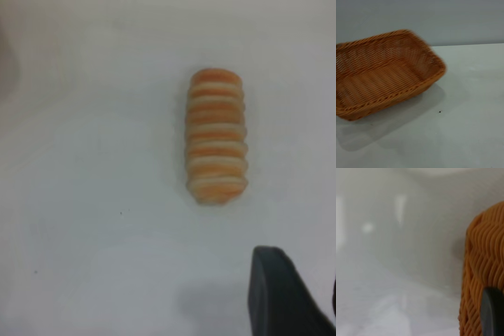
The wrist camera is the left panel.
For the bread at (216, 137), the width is 6.0 cm.
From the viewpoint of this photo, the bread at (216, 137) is 42.3 cm away.
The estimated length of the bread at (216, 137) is 14.2 cm.
